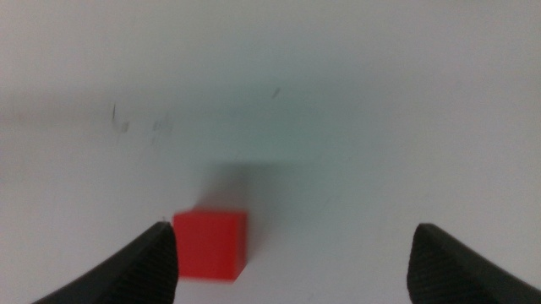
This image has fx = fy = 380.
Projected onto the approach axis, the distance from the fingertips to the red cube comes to 6.0 in.
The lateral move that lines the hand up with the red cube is 2.1 in left.
